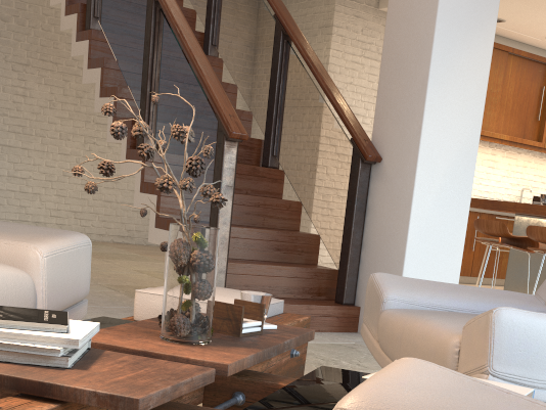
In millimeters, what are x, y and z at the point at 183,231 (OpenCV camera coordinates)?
(-203, 63, 2106)

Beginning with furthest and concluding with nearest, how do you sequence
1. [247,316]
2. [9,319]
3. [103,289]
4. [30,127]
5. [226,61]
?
[30,127] → [226,61] → [103,289] → [247,316] → [9,319]

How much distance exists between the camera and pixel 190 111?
5312mm

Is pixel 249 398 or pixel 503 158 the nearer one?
pixel 249 398

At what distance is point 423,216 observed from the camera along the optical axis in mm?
5113

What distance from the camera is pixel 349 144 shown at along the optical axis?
5521mm

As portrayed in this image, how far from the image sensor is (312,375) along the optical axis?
6.95ft

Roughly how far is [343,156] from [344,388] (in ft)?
11.9

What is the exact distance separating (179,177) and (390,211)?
1.23 meters

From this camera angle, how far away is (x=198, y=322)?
6.93ft

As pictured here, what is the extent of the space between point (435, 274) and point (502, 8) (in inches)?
192

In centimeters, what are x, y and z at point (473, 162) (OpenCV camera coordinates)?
(117, -25, 528)

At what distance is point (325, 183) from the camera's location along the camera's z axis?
5.69m

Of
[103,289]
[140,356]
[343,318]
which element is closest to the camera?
[140,356]

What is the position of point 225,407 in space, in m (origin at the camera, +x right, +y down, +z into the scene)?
(-0.12, 0.47, 2.09)

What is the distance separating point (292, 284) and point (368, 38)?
5.31 meters

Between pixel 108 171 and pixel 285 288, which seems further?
pixel 285 288

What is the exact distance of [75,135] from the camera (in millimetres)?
10124

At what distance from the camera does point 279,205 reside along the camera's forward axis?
5.90 meters

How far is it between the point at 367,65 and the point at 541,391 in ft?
26.2

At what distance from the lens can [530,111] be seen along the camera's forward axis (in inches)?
433

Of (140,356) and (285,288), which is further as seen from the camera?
(285,288)

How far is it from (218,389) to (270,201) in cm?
368
